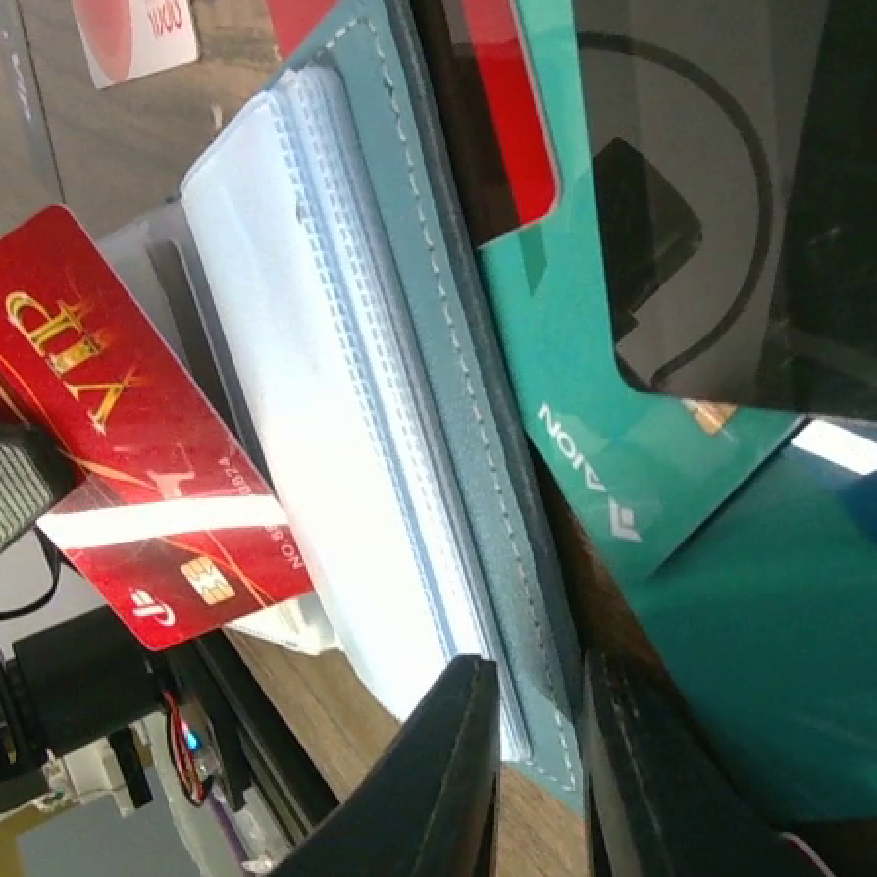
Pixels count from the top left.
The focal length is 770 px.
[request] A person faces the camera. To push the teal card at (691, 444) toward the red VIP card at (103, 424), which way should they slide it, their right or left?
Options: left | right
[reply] right
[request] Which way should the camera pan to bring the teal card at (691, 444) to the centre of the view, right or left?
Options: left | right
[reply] right
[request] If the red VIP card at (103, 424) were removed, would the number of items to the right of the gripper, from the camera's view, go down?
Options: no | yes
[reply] no
